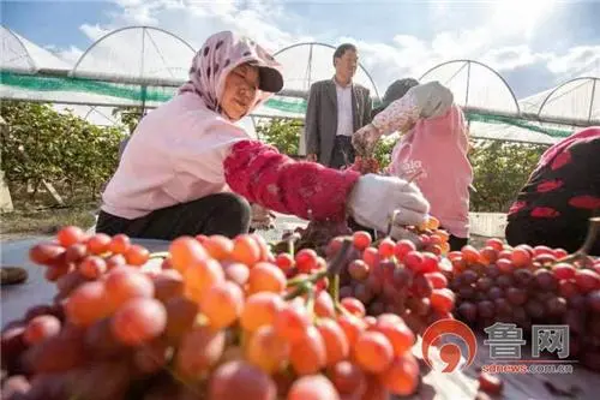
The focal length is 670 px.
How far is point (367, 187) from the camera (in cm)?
161.0
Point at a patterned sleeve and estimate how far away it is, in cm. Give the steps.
Position in the image: (287, 181)
Edge pixels: (223, 162), (345, 200)
Size in pixels = √((345 − 223)² + (200 − 162)²) = 128 px
True size ≈ 32.0 cm
Distance from the camera = focal length × true size ÷ size in pixels = 670 × 32.0 ÷ 128 = 167.5 cm
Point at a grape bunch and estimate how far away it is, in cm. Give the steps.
Position in the image: (397, 281)
Edge pixels: (330, 251), (453, 305)
Size in pixels = √((453 − 330)² + (305 − 251)²) = 134 px
True size ≈ 26.4 cm
Distance from the camera = focal length × true size ÷ size in pixels = 670 × 26.4 ÷ 134 = 132.0 cm
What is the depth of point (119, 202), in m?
2.308
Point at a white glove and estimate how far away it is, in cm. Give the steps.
Position in the image: (387, 202)
Edge pixels: (349, 197), (429, 208)
Size in pixels = √((429 − 349)² + (208 − 197)²) = 81 px
True size ≈ 18.9 cm
Distance from the camera = focal length × true size ÷ size in pixels = 670 × 18.9 ÷ 81 = 156.3 cm
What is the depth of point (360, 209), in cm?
161.2
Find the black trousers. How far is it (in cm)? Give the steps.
Position in the image: (185, 219)
Edge pixels: (96, 228), (251, 213)
Size in pixels = √((251 − 96)² + (228 − 213)²) = 156 px
True size ≈ 52.5 cm
Distance from the camera = focal length × true size ÷ size in pixels = 670 × 52.5 ÷ 156 = 225.5 cm
